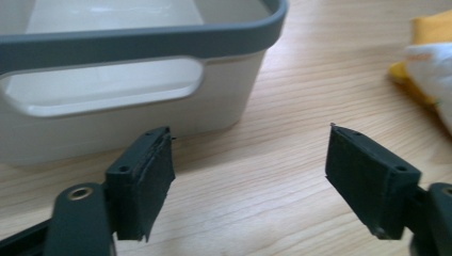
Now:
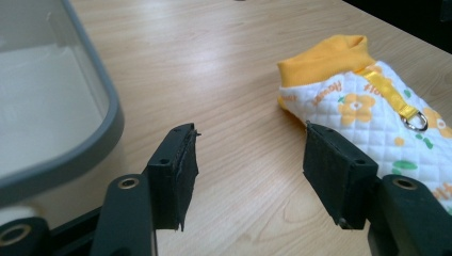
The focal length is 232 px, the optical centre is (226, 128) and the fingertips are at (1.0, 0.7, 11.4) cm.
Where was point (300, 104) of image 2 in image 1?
[433, 64]
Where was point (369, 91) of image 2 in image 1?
out of view
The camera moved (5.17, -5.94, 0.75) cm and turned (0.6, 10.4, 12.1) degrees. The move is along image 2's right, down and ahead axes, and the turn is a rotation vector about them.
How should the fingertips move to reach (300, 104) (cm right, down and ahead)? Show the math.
In image 1: (433, 64)
Lens distortion: small
Without the rotation = (433, 64) rotated by (-0.6, -10.4, -12.1) degrees = (352, 42)
Parallax in y = 42 - 104 = -62 px
Pixels from centre = 42 - 128 = -86 px
Depth = (focal length × move down - pixels from centre × move ahead) / parallax = (232 × (-5.94) - (-86) × 0.75) / (-62) = (-1378.08 - (-64.5)) / (-62) = -1313.58 / (-62) = 21.2 cm
Right of the camera = (x - centre x) × depth / focal length = (300 - 226) × 21.2 / 232 = 6.8 cm
Down from the camera = (y - centre y) × depth / focal length = (104 - 128) × 21.2 / 232 = -2.2 cm
From the fingertips = (right, down, depth) - fingertips = (6.8, -2.2, 21.2) - (1.0, 0.7, 11.4) = (5.8, -2.9, 9.8) cm
If I closed now, would that point be between the fingertips? no
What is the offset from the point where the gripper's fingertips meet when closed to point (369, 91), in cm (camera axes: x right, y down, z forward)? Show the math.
In image 1: out of view, so can't triangulate
Estimated depth ≈ 19.0 cm
Right of the camera = (x - centre x) × depth / focal length = (369 - 226) × 19.0 / 232 = 11.7 cm
Down from the camera = (y - centre y) × depth / focal length = (91 - 128) × 19.0 / 232 = -3.0 cm
From the fingertips = (right, down, depth) - fingertips = (11.7, -3.0, 19.0) - (1.0, 0.7, 11.4) = (10.7, -3.7, 7.6) cm
If I closed now, would that point be between the fingertips? no
